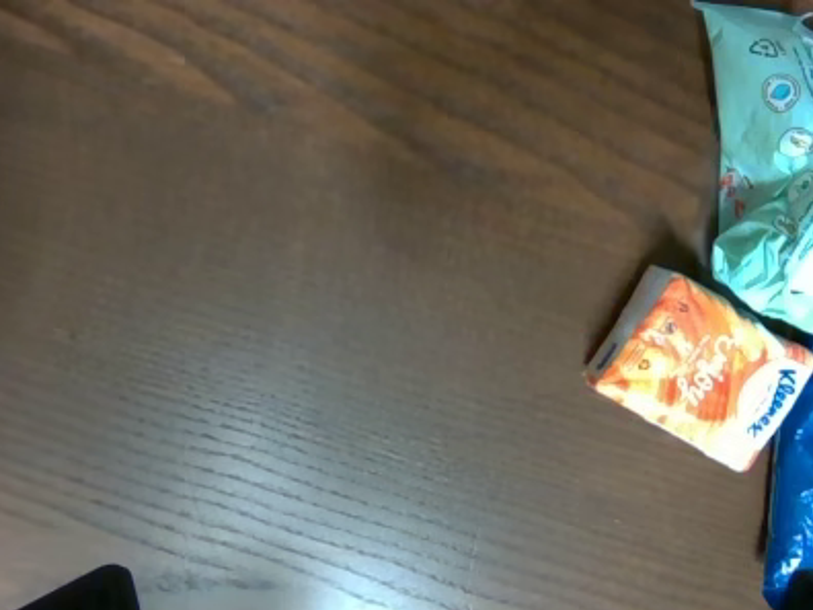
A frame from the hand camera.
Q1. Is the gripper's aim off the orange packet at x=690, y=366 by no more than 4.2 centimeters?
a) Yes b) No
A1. b

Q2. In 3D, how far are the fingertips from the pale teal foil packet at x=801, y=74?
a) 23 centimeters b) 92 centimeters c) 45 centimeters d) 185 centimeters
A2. a

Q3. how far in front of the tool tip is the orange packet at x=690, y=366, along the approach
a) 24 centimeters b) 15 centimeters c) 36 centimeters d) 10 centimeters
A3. b

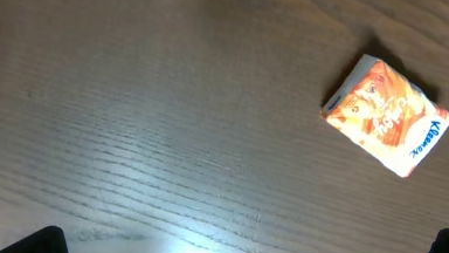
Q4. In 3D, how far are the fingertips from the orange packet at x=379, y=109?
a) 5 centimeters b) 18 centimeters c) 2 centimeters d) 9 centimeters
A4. b

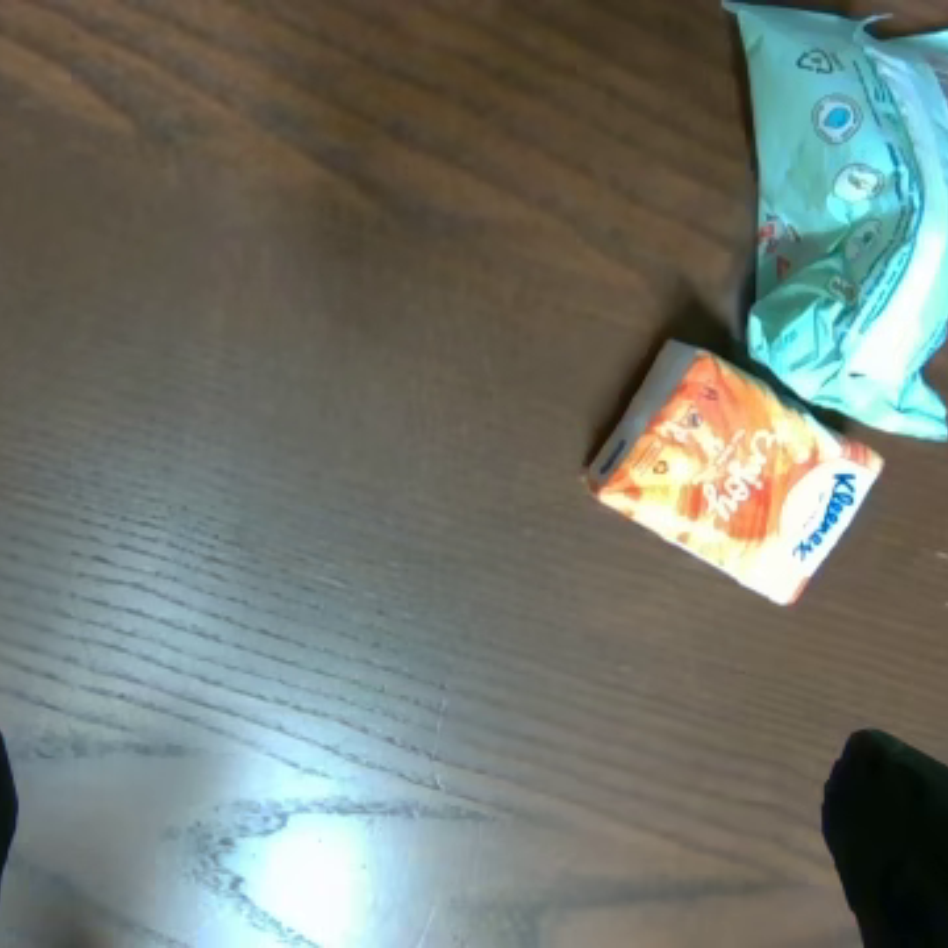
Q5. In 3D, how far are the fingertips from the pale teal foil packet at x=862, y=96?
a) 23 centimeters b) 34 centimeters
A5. a

